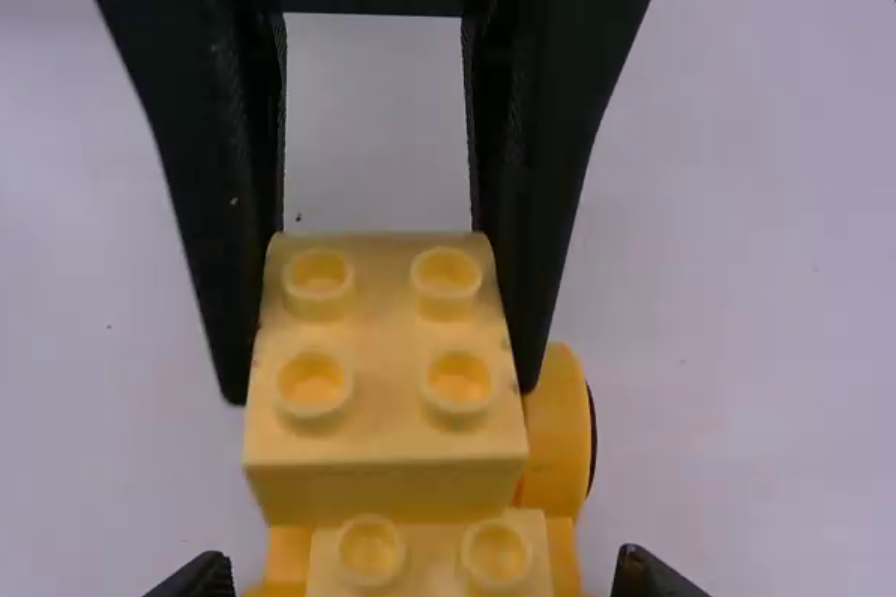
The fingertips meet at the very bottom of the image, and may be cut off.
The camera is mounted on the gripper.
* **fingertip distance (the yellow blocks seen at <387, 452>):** 39 millimeters.
